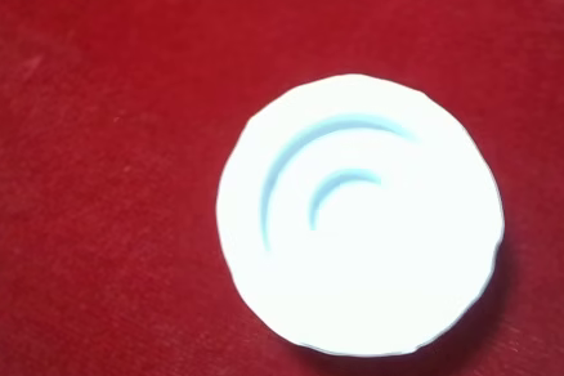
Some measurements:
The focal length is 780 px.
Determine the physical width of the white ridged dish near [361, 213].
Close to 4 inches.
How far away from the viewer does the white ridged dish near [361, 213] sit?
Estimated at 12 inches.
